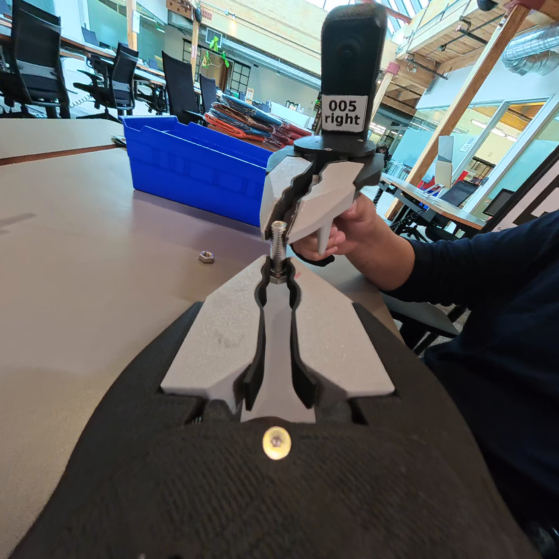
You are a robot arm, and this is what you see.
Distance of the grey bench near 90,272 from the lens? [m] 0.227 metres
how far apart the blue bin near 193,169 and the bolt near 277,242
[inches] 12.4 inches
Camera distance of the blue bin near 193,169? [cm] 36.9 centimetres
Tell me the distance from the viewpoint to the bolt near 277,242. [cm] 12.9 centimetres
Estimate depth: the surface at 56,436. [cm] 12.8 centimetres
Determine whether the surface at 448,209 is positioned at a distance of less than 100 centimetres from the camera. No
